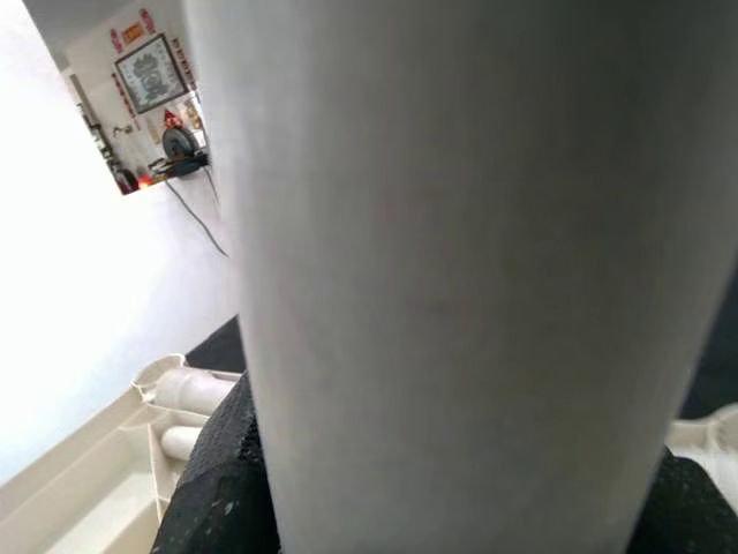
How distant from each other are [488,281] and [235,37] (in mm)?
35

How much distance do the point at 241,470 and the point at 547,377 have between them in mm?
42

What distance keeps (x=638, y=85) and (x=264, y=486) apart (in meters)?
0.064

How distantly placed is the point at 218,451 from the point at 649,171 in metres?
0.062

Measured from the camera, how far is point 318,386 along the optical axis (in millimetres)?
57

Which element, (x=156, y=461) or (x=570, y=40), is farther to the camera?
(x=156, y=461)

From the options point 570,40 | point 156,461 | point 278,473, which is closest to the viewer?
point 570,40

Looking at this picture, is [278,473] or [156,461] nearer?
[278,473]

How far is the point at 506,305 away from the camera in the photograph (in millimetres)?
48

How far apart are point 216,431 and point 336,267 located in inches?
1.40

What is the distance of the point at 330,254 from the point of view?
0.050 m

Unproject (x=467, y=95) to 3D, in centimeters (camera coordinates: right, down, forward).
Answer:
(0.9, -1.6, 4.2)

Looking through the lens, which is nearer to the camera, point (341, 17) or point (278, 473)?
point (341, 17)

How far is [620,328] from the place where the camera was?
1.95 inches

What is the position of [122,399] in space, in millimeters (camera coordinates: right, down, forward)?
(-222, 115, 419)

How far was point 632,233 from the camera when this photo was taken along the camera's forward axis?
4.5 centimetres

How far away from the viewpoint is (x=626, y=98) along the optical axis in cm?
4.1

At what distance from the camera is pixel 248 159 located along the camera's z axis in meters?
0.051

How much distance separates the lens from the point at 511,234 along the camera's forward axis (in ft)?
0.149

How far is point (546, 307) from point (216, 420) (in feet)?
0.168

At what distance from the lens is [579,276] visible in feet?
0.153

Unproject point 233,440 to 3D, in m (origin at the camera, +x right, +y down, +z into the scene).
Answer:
(-0.019, 0.024, 0.066)

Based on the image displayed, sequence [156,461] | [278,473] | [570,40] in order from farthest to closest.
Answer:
[156,461] > [278,473] > [570,40]
